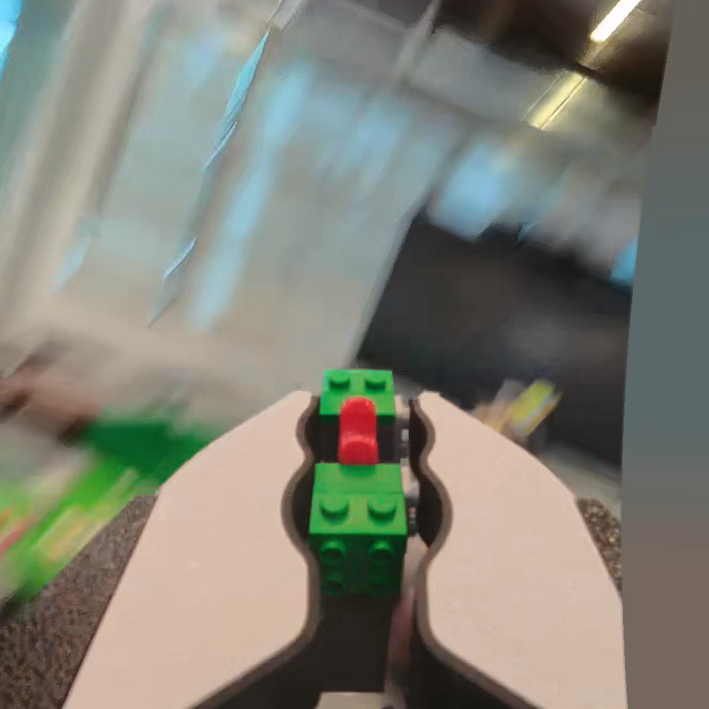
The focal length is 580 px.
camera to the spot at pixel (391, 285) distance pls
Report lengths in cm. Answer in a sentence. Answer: The spot at pixel (391, 285) lies at roughly 294 cm from the camera.
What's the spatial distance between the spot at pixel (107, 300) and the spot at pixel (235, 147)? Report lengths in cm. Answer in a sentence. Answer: The segment joining the spot at pixel (107, 300) and the spot at pixel (235, 147) has a length of 142 cm.
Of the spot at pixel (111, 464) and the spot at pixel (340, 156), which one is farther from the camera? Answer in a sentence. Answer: Comparing how far the spot at pixel (340, 156) and the spot at pixel (111, 464) are from the camera, the farther is the spot at pixel (340, 156).
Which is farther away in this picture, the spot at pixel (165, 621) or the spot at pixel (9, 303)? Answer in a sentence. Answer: Comparing how far the spot at pixel (165, 621) and the spot at pixel (9, 303) are from the camera, the farther is the spot at pixel (9, 303).
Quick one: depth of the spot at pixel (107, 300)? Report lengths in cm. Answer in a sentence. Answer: The camera is separated from the spot at pixel (107, 300) by 432 cm.
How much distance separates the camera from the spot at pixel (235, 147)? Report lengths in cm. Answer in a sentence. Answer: The distance from the camera to the spot at pixel (235, 147) is 437 cm.
